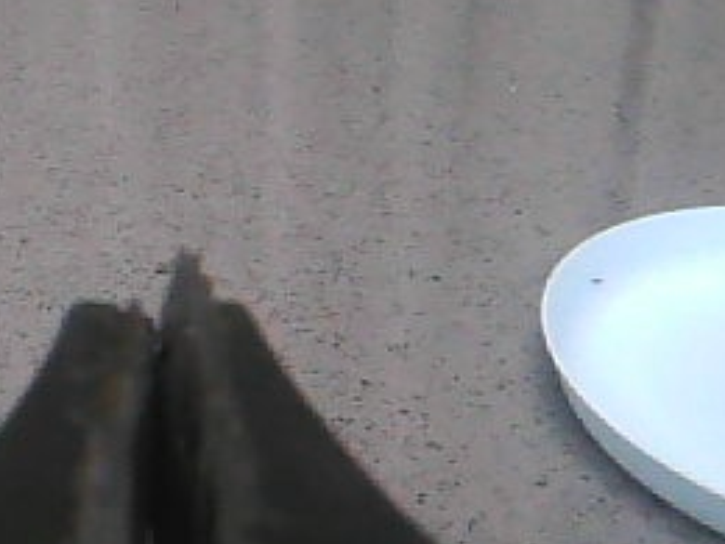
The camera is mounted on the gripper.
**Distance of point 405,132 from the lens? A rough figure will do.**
62cm

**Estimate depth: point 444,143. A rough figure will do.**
61cm

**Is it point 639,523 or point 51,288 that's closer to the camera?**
point 639,523

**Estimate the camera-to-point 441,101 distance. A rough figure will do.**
65cm

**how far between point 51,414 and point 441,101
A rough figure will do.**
56cm

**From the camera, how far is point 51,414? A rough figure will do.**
10cm

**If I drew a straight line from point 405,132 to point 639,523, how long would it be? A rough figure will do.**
26cm

